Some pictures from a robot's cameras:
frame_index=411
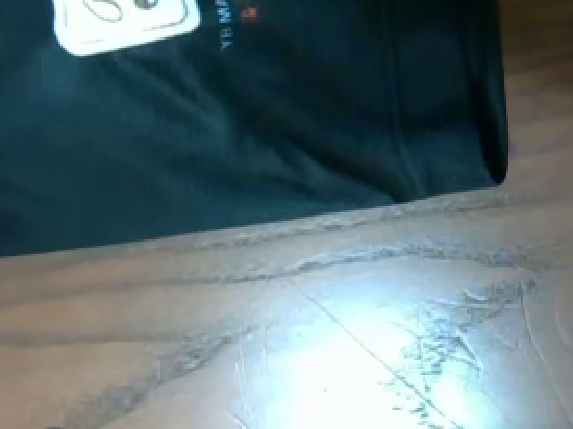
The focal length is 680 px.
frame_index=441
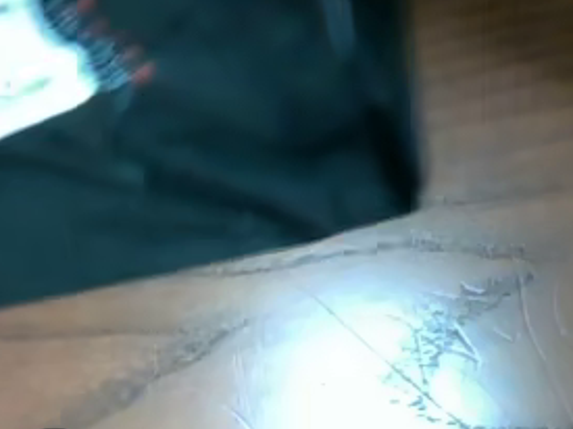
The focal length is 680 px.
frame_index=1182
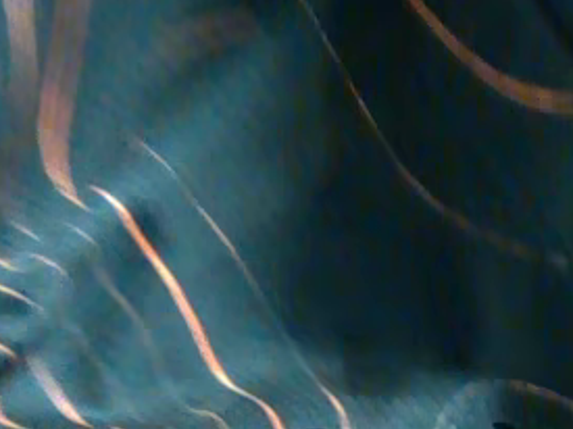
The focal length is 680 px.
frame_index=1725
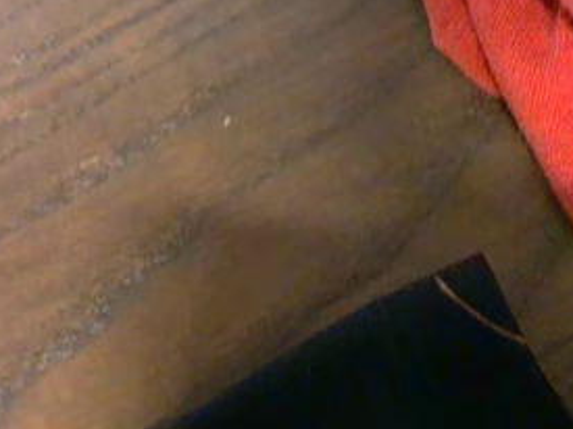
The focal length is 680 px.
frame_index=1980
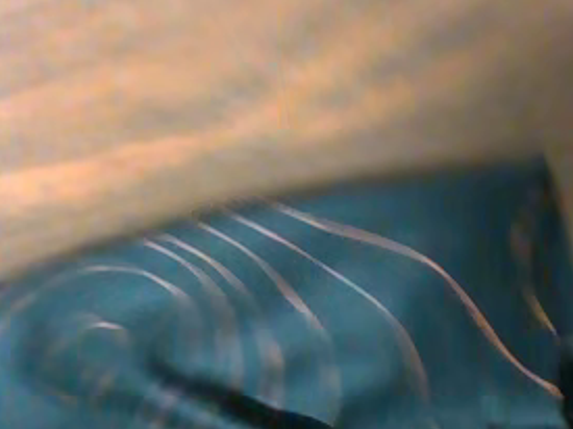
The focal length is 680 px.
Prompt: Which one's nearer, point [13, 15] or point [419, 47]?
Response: Point [419, 47]

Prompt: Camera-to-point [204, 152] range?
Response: Approx. 22 cm

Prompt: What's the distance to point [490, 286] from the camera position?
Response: Approx. 18 cm

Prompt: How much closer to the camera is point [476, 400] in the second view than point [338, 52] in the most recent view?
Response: 3 cm

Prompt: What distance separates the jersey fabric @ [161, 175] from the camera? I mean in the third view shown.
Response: Approx. 11 cm

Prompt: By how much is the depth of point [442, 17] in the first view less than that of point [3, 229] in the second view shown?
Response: 4 cm

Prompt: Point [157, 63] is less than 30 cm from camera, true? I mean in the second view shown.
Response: Yes

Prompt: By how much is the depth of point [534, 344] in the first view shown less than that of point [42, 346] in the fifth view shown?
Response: 6 cm

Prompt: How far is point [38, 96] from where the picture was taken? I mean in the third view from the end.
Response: Approx. 12 cm

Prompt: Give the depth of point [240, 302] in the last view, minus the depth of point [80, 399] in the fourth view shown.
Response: 9 cm

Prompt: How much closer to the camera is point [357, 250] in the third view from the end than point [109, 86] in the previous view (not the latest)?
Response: 3 cm

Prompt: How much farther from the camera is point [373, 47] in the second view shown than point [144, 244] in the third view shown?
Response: 5 cm

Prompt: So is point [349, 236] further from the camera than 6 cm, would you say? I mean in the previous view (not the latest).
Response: Yes

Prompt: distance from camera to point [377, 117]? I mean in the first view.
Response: Approx. 17 cm

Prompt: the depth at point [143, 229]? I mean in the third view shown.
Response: Approx. 12 cm

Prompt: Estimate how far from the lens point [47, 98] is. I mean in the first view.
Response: Approx. 19 cm

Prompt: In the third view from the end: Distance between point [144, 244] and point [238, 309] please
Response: Approx. 2 cm

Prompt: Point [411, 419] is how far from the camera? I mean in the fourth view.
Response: Approx. 10 cm

